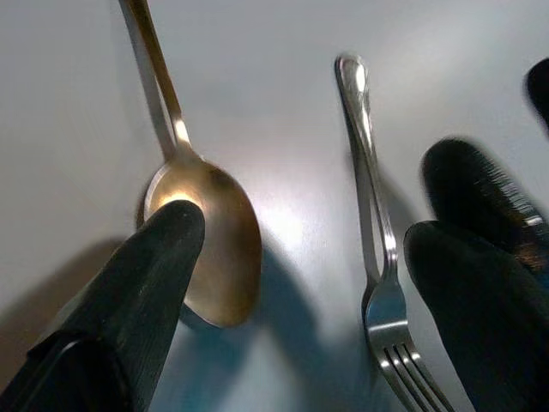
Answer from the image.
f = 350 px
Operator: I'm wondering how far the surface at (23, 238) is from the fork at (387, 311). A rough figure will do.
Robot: 14 cm
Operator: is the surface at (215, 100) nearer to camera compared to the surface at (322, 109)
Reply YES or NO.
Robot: YES
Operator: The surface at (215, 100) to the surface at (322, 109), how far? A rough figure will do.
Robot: 6 cm
